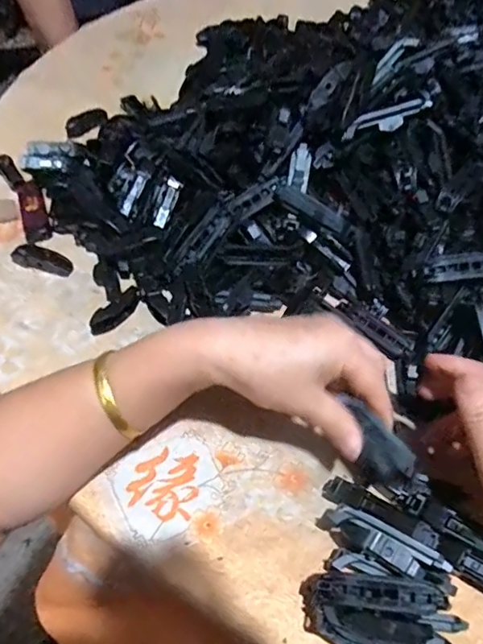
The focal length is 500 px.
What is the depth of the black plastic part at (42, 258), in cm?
43.0
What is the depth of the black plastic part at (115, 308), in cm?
40.5
